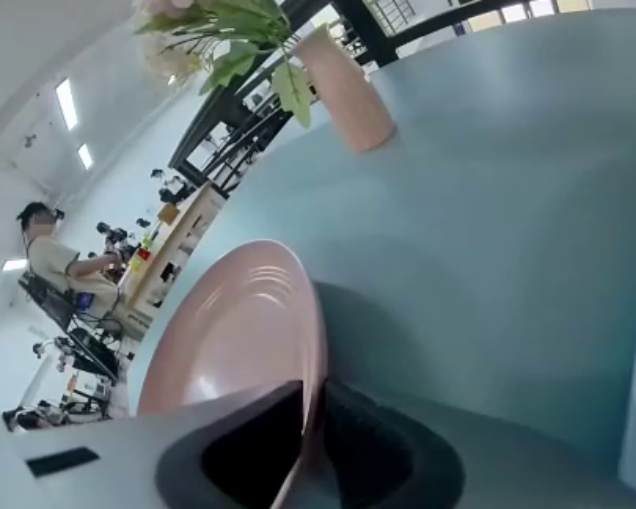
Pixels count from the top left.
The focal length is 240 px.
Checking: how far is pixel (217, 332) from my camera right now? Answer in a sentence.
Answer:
The range from the camera to pixel (217, 332) is 20.8 centimeters.
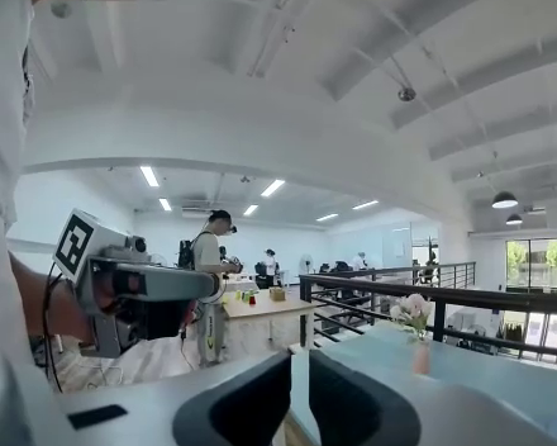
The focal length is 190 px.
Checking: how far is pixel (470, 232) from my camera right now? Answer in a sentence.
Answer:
The range from the camera to pixel (470, 232) is 471.9 centimeters.
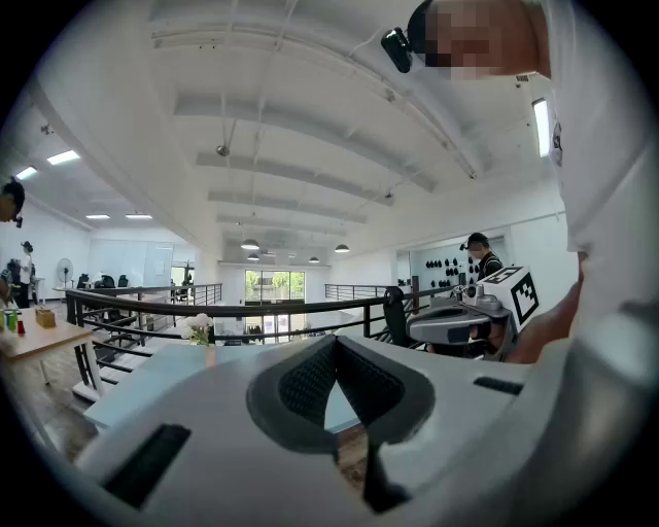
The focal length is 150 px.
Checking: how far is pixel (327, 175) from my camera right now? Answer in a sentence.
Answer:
The range from the camera to pixel (327, 175) is 366.9 centimeters.
